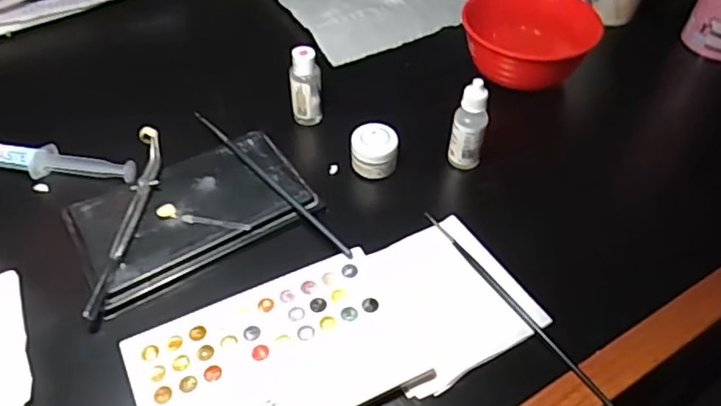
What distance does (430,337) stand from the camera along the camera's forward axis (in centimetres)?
34.1

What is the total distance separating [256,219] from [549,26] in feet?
0.982

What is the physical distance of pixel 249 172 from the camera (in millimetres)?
412

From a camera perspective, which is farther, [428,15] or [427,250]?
[428,15]

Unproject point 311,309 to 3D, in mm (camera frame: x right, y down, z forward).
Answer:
(-29, 63, 345)

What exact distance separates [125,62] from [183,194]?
10.30 inches

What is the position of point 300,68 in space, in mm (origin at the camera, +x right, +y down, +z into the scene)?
(-45, -99, 435)

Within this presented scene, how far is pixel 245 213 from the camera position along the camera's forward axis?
1.274 feet

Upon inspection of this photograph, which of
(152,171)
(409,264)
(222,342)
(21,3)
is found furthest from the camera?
(21,3)

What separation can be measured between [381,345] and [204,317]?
0.343 ft

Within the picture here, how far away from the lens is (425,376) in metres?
0.326

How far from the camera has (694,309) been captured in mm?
352

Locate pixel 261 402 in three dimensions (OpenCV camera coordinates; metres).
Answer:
(-0.052, 0.105, 0.307)

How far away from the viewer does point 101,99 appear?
1.914 ft

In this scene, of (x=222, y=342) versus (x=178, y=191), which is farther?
(x=178, y=191)

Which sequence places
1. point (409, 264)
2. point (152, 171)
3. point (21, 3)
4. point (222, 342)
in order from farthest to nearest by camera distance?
1. point (21, 3)
2. point (152, 171)
3. point (409, 264)
4. point (222, 342)

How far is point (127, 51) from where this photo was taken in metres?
0.593

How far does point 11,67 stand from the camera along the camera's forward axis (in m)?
0.548

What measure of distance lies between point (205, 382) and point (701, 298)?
29.7 centimetres

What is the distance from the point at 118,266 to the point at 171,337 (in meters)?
0.063

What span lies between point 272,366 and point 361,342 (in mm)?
52

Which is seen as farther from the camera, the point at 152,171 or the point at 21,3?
the point at 21,3

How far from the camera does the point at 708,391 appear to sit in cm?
108.2
